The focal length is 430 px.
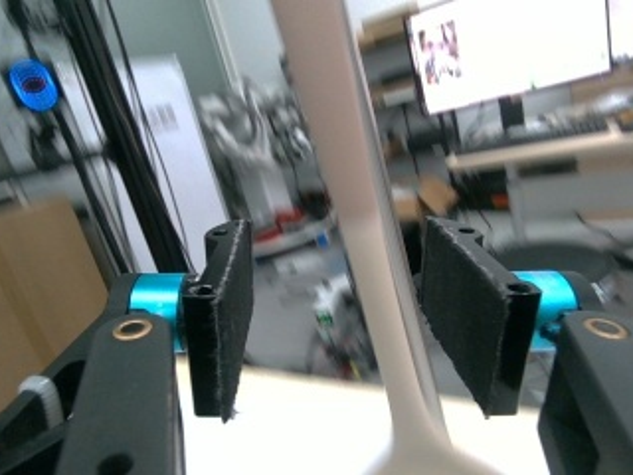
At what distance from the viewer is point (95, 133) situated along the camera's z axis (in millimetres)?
1380

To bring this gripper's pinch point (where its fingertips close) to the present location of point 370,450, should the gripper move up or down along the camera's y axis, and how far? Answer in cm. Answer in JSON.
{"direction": "down", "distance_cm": 18.8}

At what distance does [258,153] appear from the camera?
2904mm

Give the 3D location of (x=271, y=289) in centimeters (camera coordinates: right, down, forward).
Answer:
(-26.3, 30.7, 251.5)

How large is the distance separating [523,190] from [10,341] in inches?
83.85

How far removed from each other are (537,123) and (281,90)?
2223mm

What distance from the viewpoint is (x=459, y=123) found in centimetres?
296.5

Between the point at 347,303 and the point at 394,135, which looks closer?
the point at 347,303

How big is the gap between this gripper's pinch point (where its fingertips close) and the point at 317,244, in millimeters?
2960

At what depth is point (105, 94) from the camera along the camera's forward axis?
4.297 ft

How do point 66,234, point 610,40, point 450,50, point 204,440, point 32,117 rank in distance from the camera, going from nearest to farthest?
point 204,440
point 32,117
point 610,40
point 450,50
point 66,234

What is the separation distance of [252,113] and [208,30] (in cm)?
102.1

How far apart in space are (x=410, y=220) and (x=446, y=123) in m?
1.285

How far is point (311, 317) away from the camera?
6.788 ft

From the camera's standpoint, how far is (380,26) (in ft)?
9.189

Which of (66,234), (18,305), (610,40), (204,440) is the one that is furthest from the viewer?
(66,234)

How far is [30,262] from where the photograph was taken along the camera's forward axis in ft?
5.676

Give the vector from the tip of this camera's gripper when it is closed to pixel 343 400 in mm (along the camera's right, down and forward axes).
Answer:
(25, 171, 356)

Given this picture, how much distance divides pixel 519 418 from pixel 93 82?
1.418 metres

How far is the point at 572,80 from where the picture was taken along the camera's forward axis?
4.634 feet

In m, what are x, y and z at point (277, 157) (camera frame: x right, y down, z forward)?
(-0.277, -0.570, 3.055)

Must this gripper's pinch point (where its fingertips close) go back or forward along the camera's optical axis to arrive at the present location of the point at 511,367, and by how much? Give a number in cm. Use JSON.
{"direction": "back", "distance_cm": 3.6}

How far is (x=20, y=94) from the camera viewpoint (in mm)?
1068

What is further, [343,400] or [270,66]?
[270,66]

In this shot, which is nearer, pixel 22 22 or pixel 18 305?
pixel 22 22

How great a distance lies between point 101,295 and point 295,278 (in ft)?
3.534

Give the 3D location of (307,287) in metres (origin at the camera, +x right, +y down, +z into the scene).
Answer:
(-0.052, 0.280, 2.397)
